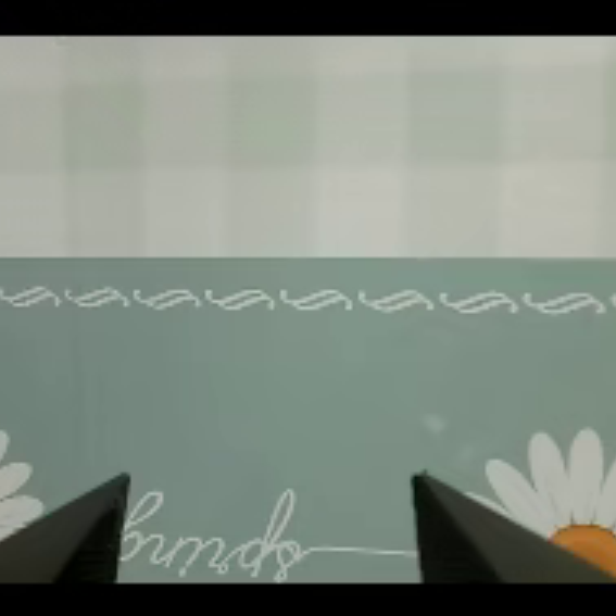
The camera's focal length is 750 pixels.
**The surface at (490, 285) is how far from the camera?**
33.4 cm, roughly.

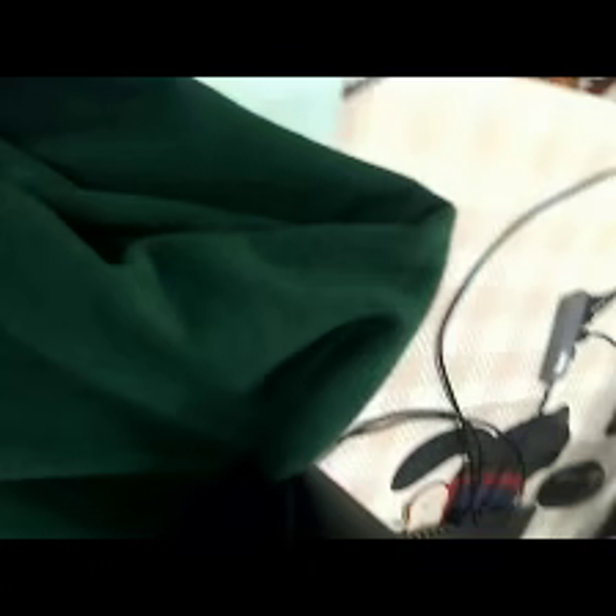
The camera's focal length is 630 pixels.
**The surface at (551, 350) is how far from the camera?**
61.5 cm, roughly.

